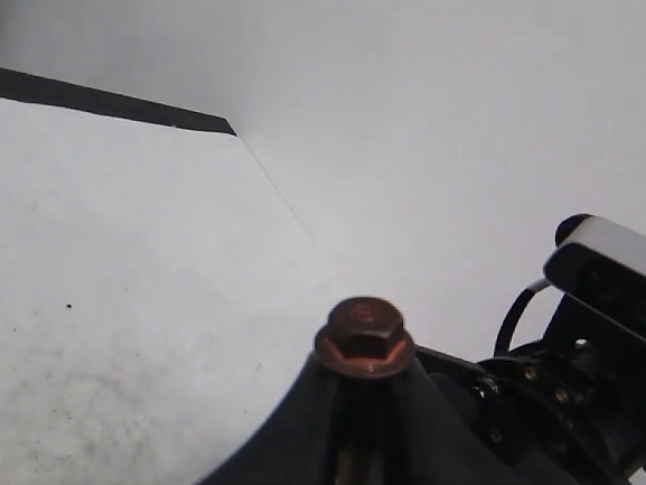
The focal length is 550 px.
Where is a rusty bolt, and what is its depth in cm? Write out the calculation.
Position in the image: (363, 342)
Endpoints: (316, 337), (410, 337)
Apparent size = 410 - 316 = 94 px
Actual size ≈ 1.9 cm
Depth = focal length · actual size / apparent size = 550 · 1.9 / 94 = 11.1 cm
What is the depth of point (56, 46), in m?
1.038
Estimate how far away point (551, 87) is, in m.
0.708
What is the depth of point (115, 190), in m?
0.574
